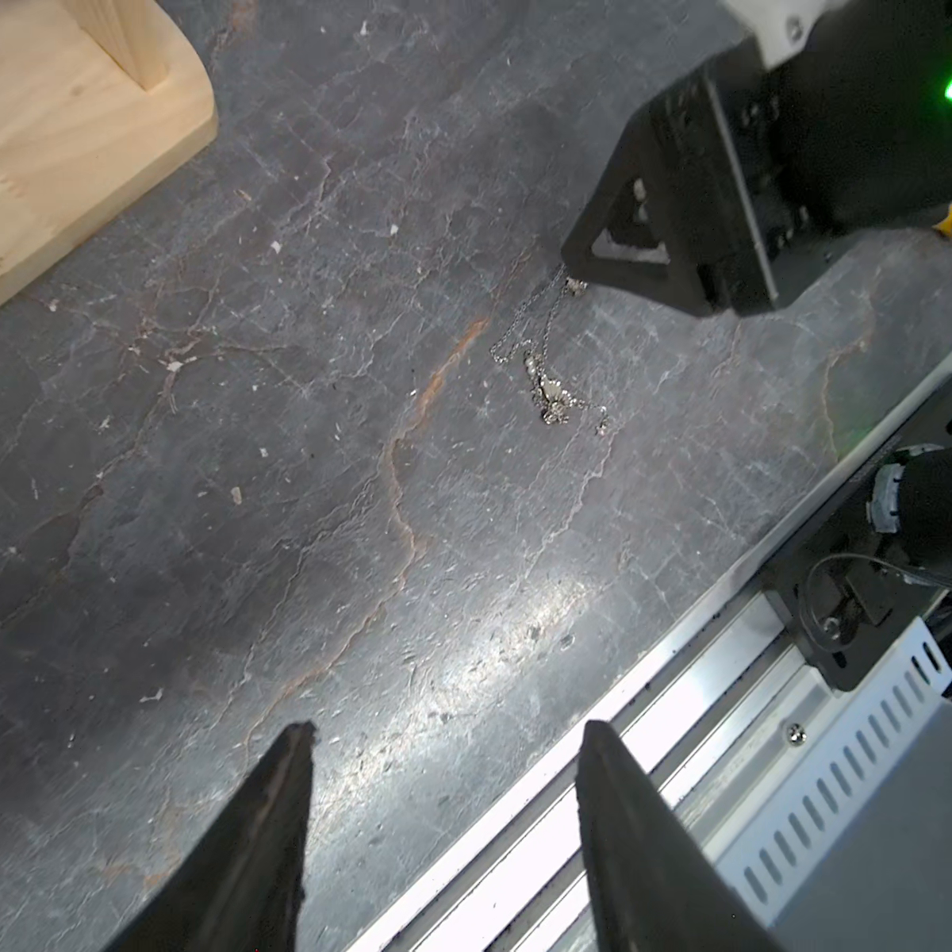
1. Determine how far the end effector tips are from the jewelry display stand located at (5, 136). (in millimeters) No need to be exact.
The fingertips are 254 mm from the jewelry display stand.
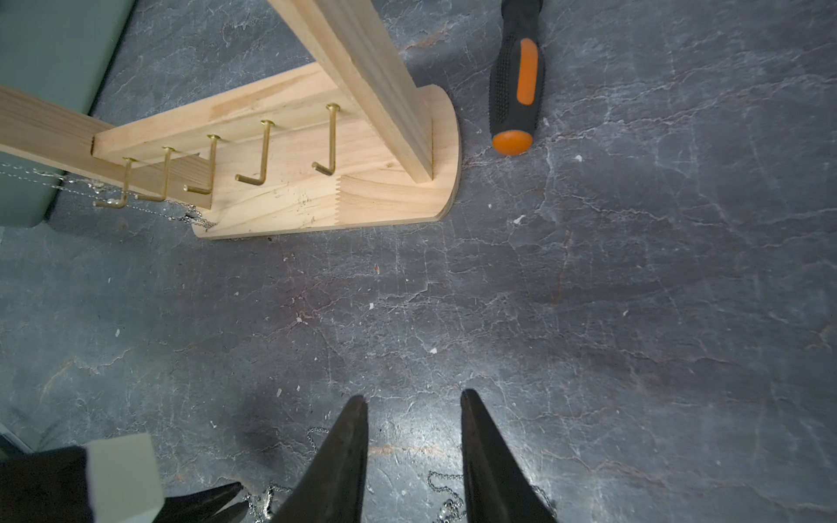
2. Determine how far the end effector tips are from the wooden stand located at (393, 182). (in millimeters) No need to be exact.
The fingertips are 148 mm from the wooden stand located at (393, 182).
